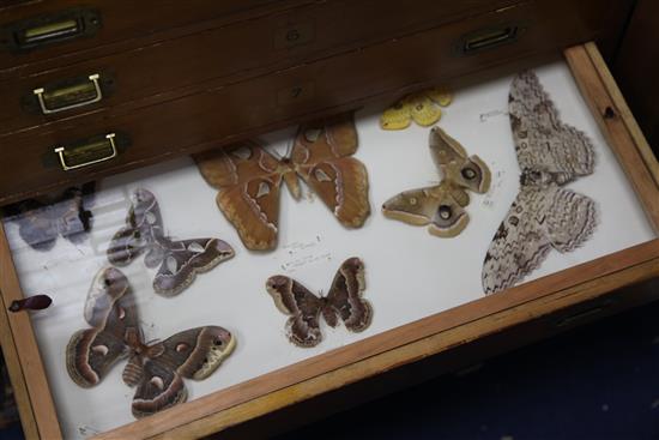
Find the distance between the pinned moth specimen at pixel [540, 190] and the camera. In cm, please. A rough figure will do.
approx. 160 cm

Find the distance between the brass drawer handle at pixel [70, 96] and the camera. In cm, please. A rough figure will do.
approx. 144 cm

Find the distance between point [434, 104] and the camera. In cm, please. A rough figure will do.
approx. 165 cm

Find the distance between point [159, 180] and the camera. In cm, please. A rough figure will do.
approx. 160 cm

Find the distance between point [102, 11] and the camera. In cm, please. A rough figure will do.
approx. 137 cm

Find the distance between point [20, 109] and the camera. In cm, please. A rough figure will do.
approx. 143 cm

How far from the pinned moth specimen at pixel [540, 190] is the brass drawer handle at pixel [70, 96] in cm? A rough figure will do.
approx. 53 cm

